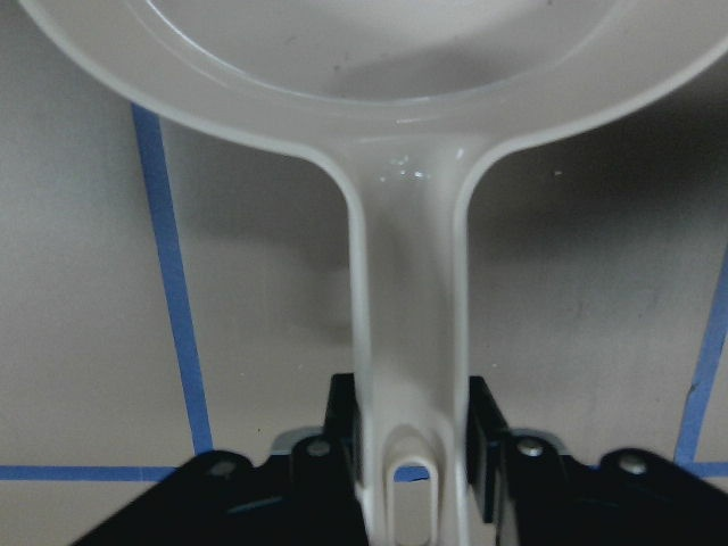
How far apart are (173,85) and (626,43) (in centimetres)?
14.4

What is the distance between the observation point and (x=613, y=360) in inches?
9.55

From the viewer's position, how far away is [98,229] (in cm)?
22.1

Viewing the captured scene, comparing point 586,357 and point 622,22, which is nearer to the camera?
point 622,22

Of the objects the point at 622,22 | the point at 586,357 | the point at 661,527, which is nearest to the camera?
the point at 661,527

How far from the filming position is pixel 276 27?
0.611 ft

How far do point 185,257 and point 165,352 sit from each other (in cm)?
4.9

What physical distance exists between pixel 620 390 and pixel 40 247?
26.6cm

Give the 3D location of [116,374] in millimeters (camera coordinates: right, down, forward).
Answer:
(-120, 48, 249)

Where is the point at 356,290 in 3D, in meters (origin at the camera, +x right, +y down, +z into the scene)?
(-0.005, 0.005, 0.153)

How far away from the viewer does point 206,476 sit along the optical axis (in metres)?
0.100

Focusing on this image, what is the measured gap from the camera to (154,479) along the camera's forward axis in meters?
0.273

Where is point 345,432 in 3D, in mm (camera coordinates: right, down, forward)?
(-6, 36, 120)

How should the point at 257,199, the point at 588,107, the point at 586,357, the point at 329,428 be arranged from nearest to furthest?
the point at 329,428, the point at 588,107, the point at 257,199, the point at 586,357

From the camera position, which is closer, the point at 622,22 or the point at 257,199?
the point at 622,22

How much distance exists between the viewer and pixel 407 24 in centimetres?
18.6

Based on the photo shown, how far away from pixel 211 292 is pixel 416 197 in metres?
0.114

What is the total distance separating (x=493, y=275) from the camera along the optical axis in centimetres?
22.7

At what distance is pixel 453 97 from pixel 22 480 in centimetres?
28.5

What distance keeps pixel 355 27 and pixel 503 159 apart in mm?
74

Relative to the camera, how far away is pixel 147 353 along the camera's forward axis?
24.4cm

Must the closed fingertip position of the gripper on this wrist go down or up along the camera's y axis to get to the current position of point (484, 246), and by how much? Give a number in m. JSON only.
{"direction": "up", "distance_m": 0.049}

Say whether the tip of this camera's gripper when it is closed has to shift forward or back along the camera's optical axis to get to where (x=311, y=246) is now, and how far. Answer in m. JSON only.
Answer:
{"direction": "forward", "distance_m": 0.064}

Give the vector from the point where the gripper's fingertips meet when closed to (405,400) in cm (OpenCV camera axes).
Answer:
(-0.2, 0.1, 0.4)

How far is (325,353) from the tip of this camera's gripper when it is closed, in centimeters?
9.0

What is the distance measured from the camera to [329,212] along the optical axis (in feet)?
0.714

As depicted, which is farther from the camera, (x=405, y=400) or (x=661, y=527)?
(x=405, y=400)
